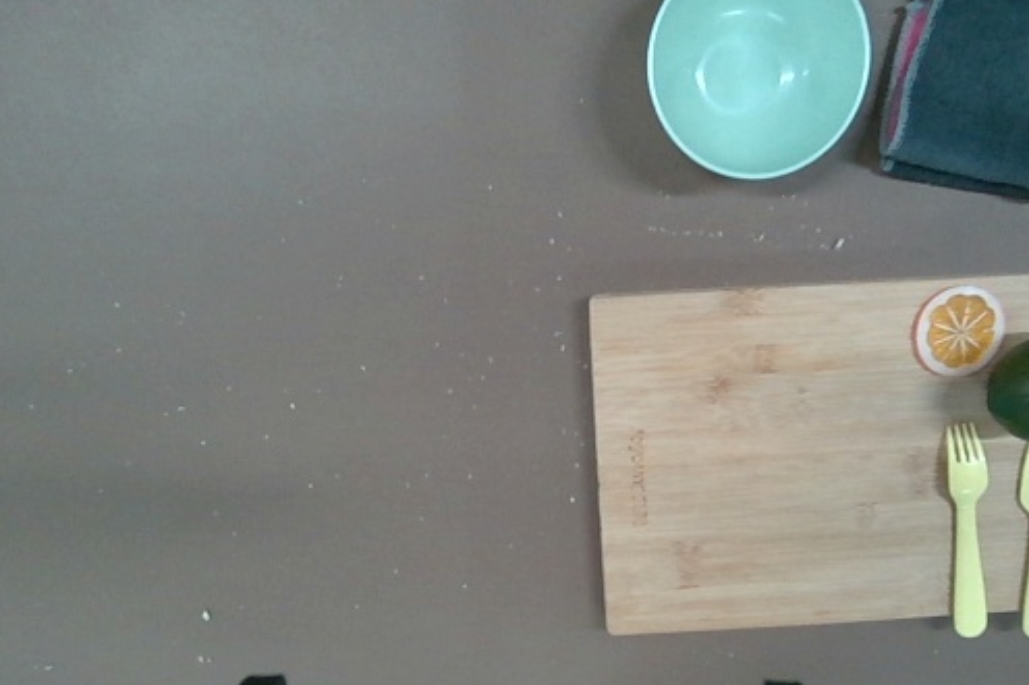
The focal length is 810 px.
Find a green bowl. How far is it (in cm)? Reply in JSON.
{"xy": [758, 57], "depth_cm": 46.2}
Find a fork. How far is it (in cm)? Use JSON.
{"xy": [965, 553], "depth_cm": 54.2}
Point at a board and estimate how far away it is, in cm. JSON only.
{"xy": [849, 449], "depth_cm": 52.5}
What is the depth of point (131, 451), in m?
0.54
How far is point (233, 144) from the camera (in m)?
0.48
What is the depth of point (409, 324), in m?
0.52
